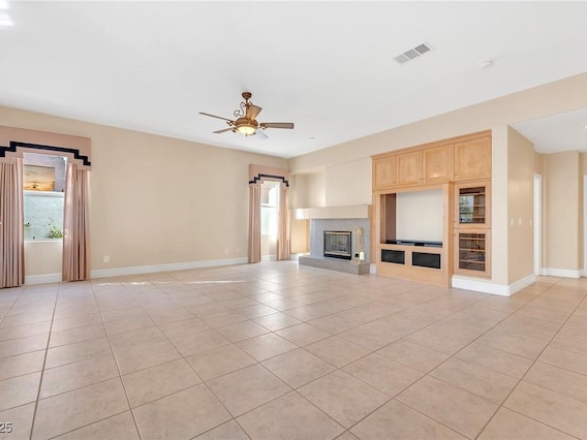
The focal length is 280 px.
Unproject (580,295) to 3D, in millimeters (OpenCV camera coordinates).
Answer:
(4487, 1190, 4580)

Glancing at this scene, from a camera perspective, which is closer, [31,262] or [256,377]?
[256,377]

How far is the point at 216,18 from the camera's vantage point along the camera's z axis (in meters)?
2.72

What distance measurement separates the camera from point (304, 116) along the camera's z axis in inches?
208

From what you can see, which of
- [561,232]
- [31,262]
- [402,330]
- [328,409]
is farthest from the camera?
[561,232]

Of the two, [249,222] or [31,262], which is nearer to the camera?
[31,262]

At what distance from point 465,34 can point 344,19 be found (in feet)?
4.40

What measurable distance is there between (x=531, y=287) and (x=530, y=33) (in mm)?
4162

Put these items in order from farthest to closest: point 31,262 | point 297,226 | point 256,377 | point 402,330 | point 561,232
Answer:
point 297,226 > point 561,232 > point 31,262 > point 402,330 > point 256,377

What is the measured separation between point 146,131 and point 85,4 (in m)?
3.92

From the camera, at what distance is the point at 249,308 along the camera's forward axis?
12.5 feet

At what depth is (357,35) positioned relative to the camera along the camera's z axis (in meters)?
3.02

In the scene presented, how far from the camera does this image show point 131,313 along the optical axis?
3.53 metres

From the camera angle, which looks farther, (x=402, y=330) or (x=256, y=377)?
(x=402, y=330)

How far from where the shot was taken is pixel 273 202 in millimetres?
8944

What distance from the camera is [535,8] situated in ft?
8.86

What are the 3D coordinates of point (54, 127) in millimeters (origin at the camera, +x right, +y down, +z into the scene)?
(-4579, -1769, 5235)

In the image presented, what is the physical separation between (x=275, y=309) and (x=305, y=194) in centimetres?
618

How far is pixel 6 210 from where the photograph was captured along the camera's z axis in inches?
186

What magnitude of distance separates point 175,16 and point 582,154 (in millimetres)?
8295

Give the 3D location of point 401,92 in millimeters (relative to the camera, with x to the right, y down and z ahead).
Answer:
(1636, -1943, 4352)

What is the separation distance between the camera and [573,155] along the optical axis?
622cm

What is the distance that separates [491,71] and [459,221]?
2438mm
